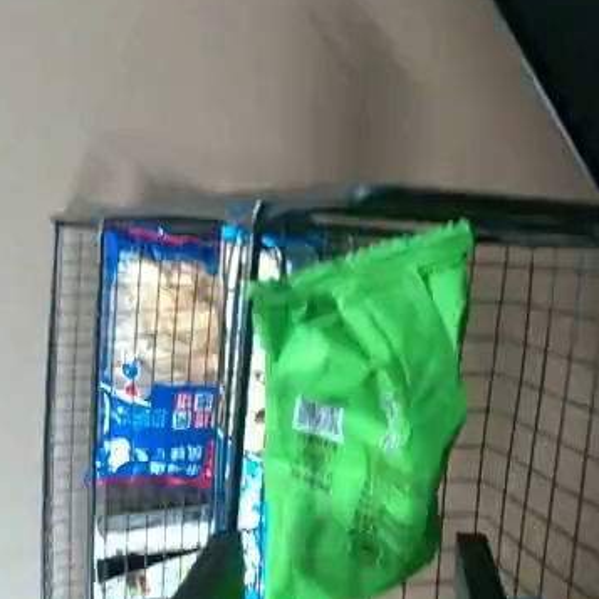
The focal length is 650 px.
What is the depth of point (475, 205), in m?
0.196
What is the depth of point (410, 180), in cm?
57.9
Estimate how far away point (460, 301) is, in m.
0.155
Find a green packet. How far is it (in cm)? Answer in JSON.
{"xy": [361, 331], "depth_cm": 15.4}
